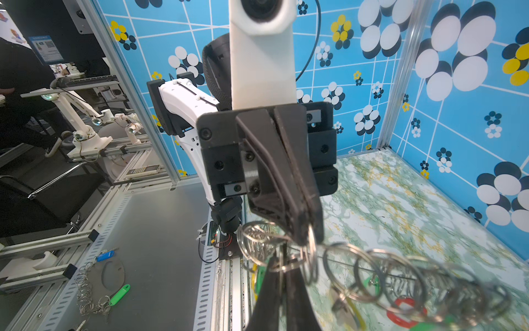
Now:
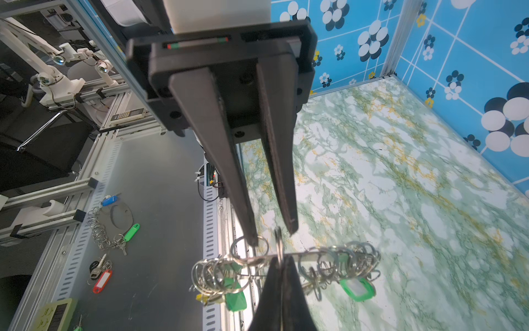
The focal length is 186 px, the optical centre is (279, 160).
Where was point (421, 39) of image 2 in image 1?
[408, 121]
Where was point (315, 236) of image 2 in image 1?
[320, 312]
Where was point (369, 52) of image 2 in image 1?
[364, 128]
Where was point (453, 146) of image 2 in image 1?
[455, 217]
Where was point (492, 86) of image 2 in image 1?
[478, 163]
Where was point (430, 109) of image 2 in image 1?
[426, 180]
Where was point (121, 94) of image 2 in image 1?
[141, 151]
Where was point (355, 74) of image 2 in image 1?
[353, 145]
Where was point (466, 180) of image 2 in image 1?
[476, 255]
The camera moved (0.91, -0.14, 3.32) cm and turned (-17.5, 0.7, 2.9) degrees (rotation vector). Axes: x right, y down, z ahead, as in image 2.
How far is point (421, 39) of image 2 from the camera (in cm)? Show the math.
Same point in image 1: (408, 121)
Lens distortion: small, but non-square pixels can throw off triangulation
Depth ≈ 68.7 cm
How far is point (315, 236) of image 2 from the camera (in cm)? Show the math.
Same point in image 1: (320, 312)
Lens distortion: small, but non-square pixels can throw off triangulation
Depth ≈ 47.7 cm
